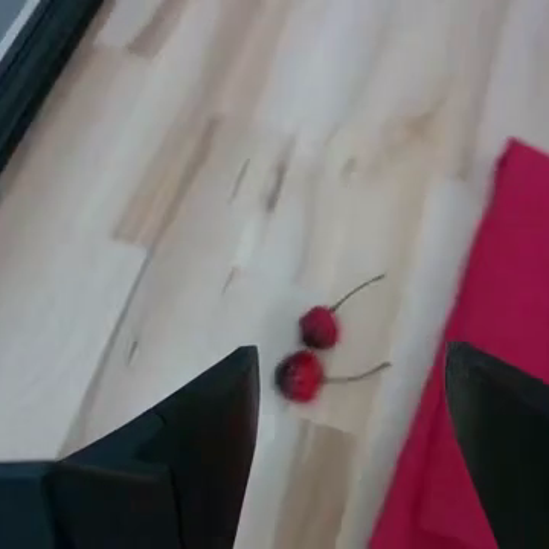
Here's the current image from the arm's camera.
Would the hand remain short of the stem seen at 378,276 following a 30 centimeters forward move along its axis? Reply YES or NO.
NO

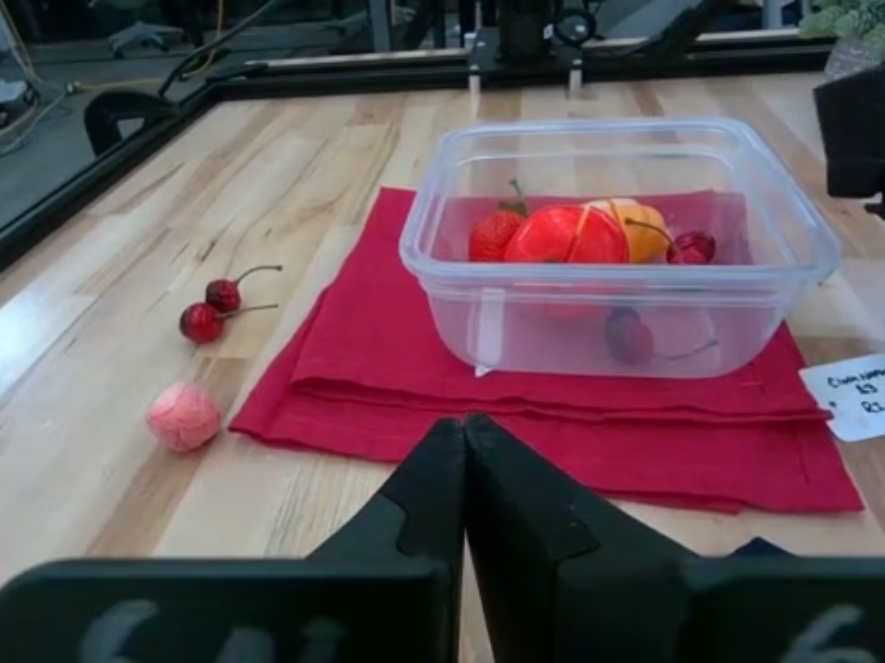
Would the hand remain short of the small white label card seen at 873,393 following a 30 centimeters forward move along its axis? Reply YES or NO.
NO

